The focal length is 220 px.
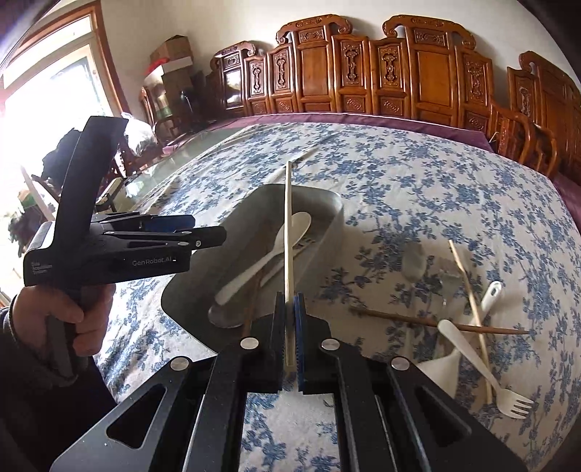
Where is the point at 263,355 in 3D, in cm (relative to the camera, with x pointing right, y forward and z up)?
(-1.0, 7.6, -4.2)

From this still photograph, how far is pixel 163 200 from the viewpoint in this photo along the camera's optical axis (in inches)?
18.04

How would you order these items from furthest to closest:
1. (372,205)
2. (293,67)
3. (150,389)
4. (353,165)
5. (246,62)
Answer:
(246,62) → (293,67) → (353,165) → (372,205) → (150,389)

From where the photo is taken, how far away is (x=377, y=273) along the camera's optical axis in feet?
0.745

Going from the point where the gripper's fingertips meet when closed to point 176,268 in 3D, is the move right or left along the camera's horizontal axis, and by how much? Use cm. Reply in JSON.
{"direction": "left", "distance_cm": 7.5}

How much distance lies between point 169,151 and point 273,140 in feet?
3.997

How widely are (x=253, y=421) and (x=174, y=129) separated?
6.297ft

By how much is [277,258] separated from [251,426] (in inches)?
7.32

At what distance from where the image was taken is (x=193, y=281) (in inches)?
8.91

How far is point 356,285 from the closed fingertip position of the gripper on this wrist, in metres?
0.116

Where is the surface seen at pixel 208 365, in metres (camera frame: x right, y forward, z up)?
(-0.031, 0.072, -0.046)

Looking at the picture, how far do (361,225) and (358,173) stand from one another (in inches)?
5.53

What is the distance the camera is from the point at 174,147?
1.283 m

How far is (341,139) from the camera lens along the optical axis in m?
0.501

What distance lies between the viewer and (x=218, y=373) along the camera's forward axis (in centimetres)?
6.2

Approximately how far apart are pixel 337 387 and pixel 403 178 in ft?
1.223

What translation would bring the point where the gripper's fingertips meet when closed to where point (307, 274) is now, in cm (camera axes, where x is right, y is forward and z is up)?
(1.4, 6.0, 1.1)

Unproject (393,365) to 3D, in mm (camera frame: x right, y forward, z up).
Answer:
(37, 64, -42)

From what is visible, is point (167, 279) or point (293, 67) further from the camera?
point (293, 67)

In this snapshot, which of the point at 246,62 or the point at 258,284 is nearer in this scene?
the point at 258,284

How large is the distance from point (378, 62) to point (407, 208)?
3.690ft

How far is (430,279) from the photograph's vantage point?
0.205 meters

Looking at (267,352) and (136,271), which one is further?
(136,271)

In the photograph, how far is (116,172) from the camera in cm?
116.6

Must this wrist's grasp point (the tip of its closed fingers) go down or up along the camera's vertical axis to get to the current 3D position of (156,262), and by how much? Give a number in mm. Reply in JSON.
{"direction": "up", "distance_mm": 26}

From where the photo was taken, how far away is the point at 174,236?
0.479 feet

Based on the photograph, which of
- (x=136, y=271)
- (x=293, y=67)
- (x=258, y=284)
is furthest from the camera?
(x=293, y=67)
